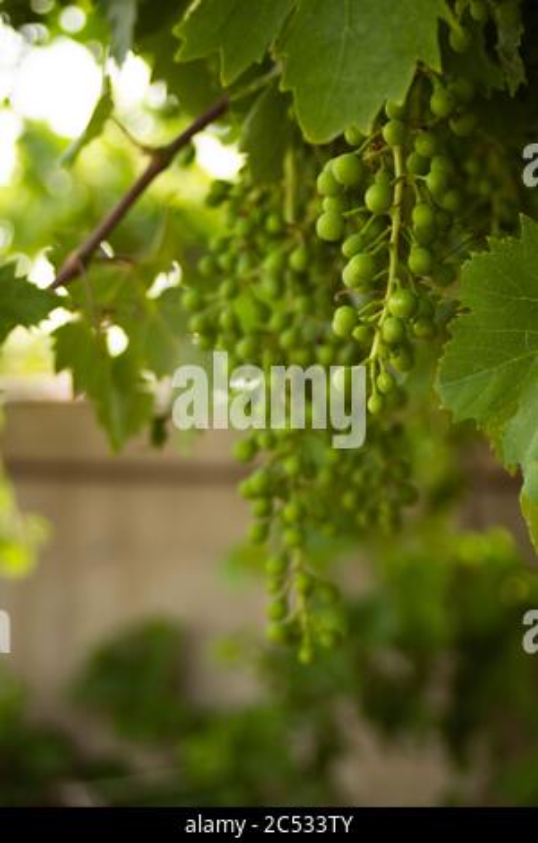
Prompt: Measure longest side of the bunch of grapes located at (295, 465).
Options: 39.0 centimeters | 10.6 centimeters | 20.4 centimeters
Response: 20.4 centimeters

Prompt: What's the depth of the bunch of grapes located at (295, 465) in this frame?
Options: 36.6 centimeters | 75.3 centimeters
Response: 75.3 centimeters

